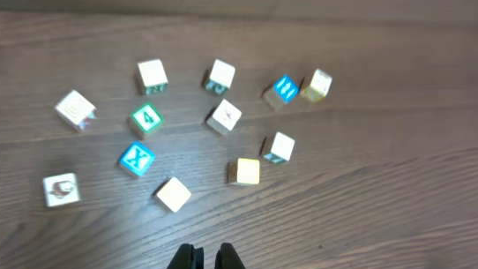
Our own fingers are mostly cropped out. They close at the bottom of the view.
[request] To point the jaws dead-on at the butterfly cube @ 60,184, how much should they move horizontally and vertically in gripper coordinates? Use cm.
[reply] Left 14.6 cm and down 8.5 cm.
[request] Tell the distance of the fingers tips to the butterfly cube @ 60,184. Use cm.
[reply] 25.2 cm.
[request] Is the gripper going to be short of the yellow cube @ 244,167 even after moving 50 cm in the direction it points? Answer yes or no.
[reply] No.
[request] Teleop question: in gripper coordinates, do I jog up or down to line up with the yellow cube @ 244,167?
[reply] Down.
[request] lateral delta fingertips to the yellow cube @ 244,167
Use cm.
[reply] Right 5.8 cm.
